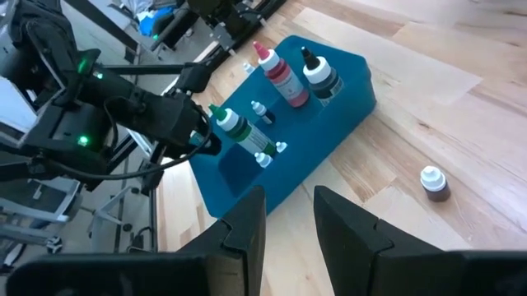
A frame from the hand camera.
> I'm curious how wide the pink-tipped red bottle located at [284, 79] is. Report lengths in millimeters. Roughly is fine. Leave out the unit.
33
> Depth reading at the pink-tipped red bottle located at [284, 79], in millimeters? Roughly is fine. Leave out the unit.
382
> wondering how long the pink-tipped red bottle located at [284, 79] is
Report lengths in millimeters. Roughly is fine. Leave out the unit.
118
